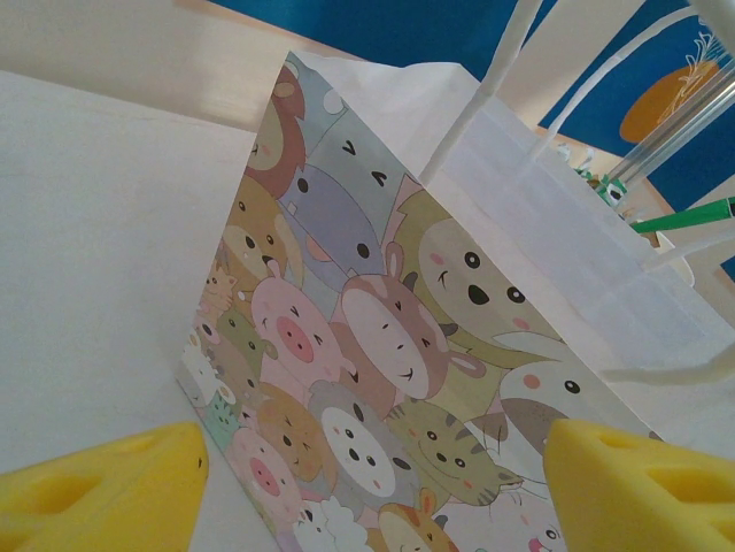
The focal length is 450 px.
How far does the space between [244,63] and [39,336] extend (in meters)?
0.358

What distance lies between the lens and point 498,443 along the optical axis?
0.159m

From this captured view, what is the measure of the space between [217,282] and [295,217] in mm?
85

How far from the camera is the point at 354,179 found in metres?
0.161

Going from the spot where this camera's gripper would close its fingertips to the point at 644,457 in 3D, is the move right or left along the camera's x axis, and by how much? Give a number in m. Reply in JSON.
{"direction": "right", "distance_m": 0.043}

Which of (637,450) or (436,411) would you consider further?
(436,411)

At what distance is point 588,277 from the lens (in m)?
0.231

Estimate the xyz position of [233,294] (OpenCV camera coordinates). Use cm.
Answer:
(-7.2, 1.1, 24.2)

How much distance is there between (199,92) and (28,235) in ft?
0.858

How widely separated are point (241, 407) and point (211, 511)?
0.081 m

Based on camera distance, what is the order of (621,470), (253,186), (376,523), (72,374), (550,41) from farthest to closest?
(550,41) → (72,374) → (376,523) → (253,186) → (621,470)

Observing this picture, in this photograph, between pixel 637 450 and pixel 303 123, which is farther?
pixel 303 123

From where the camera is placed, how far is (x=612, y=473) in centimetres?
6.9

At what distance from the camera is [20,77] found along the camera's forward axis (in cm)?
44.1

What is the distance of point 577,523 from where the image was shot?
8.1cm

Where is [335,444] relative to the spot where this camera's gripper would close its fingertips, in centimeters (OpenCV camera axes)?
(-1.8, 5.0, 13.3)

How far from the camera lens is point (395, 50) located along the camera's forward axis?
54.8 cm

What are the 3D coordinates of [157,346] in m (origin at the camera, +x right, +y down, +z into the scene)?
(-0.162, 0.055, 0.347)

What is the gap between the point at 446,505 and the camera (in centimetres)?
18.9

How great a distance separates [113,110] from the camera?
0.471 m

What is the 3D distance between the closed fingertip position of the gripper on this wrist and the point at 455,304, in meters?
0.068

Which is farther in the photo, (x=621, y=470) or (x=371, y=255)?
(x=371, y=255)

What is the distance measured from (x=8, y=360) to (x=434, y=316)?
29.8 cm

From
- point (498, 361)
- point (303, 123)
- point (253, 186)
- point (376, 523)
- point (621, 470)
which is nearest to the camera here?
point (621, 470)

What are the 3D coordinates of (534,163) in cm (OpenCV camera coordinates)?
(8.5, -5.7, 23.0)

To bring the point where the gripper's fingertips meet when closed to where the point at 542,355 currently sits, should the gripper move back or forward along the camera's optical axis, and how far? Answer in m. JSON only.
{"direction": "forward", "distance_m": 0.042}

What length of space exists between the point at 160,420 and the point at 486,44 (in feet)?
1.834
